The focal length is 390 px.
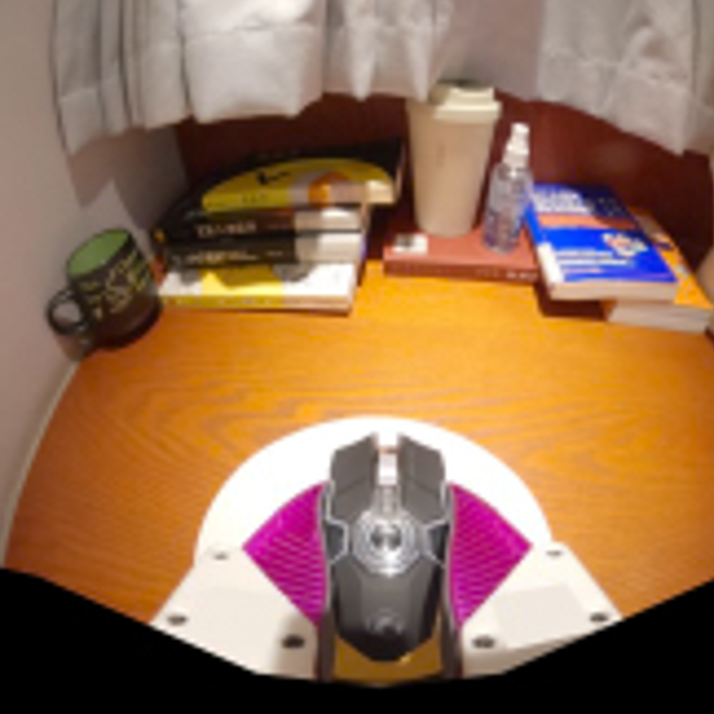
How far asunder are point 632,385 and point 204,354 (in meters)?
0.394

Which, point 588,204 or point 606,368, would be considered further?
point 588,204

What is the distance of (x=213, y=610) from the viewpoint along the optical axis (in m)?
0.072

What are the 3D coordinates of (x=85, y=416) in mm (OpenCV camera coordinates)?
(-264, 61, 301)

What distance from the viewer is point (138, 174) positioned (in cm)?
39.7

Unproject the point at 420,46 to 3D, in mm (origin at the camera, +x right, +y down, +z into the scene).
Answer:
(44, -231, 215)

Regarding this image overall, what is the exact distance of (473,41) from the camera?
0.250 meters

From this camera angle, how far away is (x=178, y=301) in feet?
1.259

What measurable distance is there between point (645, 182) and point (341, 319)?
1.546 feet

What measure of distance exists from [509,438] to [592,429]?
0.074 m

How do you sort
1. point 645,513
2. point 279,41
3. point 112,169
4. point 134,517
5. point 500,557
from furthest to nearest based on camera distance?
point 112,169 > point 134,517 > point 645,513 > point 279,41 > point 500,557

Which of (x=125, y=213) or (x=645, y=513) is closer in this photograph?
(x=645, y=513)

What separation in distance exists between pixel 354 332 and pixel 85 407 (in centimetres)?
28.0

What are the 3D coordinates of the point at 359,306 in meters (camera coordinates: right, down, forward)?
(0.002, -0.049, 0.370)

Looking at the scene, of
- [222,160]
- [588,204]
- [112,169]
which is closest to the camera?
[112,169]

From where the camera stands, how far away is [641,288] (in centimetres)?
28.9

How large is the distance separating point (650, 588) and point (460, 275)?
1.120 feet

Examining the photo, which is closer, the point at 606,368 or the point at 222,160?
the point at 606,368

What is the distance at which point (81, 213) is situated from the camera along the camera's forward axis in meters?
0.318

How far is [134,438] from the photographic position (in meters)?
0.285

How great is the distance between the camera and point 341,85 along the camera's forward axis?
0.807 ft

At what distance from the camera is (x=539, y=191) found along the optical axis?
41.8 cm

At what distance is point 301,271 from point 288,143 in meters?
0.216
